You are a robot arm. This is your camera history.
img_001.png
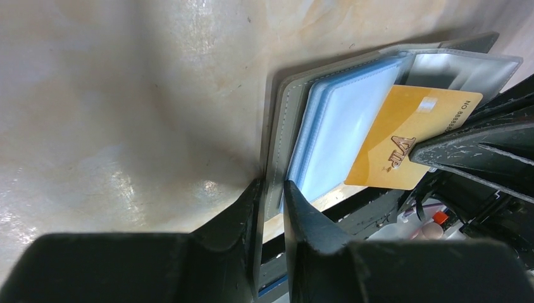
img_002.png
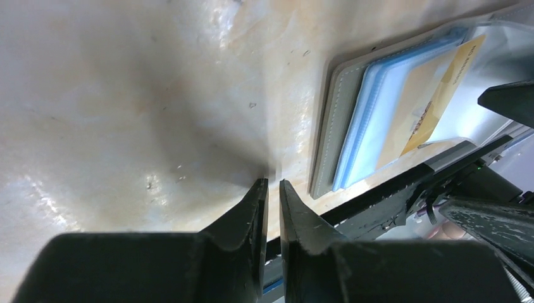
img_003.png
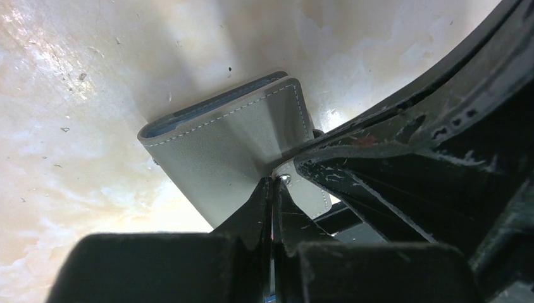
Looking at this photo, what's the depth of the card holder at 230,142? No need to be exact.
In camera coordinates, the card holder at 230,142 has a depth of 131 millimeters.
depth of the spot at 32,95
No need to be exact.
The spot at 32,95 lies at roughly 113 millimeters from the camera.
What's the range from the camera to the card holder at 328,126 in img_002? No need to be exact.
The camera is separated from the card holder at 328,126 in img_002 by 140 millimeters.
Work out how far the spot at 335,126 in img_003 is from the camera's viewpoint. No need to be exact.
The distance between the camera and the spot at 335,126 in img_003 comes out to 161 millimeters.
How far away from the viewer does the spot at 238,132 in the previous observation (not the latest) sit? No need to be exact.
Seen from the camera, the spot at 238,132 in the previous observation (not the latest) lies at a depth of 115 millimeters.
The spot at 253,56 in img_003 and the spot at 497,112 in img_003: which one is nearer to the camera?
Of the spot at 497,112 in img_003 and the spot at 253,56 in img_003, the one nearer the lens is the spot at 497,112 in img_003.
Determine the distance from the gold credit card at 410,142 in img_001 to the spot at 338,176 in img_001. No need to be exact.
Between the gold credit card at 410,142 in img_001 and the spot at 338,176 in img_001, the distance is 50 millimeters.
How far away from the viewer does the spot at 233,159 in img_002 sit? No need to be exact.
The distance from the camera to the spot at 233,159 in img_002 is 125 millimeters.
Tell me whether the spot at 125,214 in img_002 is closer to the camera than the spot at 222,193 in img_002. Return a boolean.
True
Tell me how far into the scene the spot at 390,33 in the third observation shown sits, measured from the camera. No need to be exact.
The spot at 390,33 in the third observation shown is at a depth of 133 millimeters.
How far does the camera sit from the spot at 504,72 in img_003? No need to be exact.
From where the picture was taken, the spot at 504,72 in img_003 is about 37 millimeters away.
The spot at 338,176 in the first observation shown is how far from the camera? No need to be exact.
The camera sees the spot at 338,176 in the first observation shown at a depth of 175 millimeters.
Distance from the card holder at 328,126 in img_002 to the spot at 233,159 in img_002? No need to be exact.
The spot at 233,159 in img_002 and the card holder at 328,126 in img_002 sit about 51 millimeters from each other.
